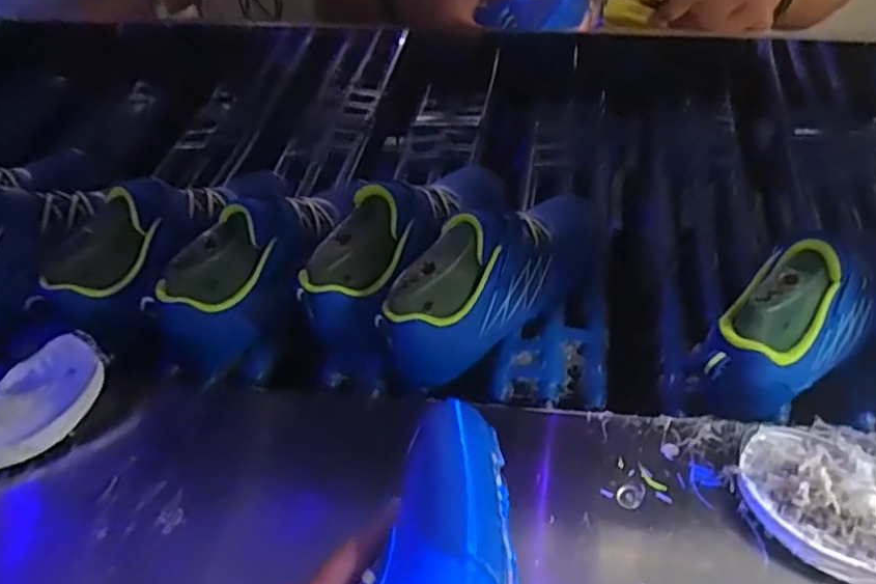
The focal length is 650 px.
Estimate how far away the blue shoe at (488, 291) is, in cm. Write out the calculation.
Opposite edges: (390, 362), (591, 204)
Real size across the view ≈ 21.6 cm
Size in the image = √((591 - 390)² + (362 - 204)²) = 256 px
Distance = focal length × real size / size in the image = 650 × 21.6 / 256 = 54.8 cm
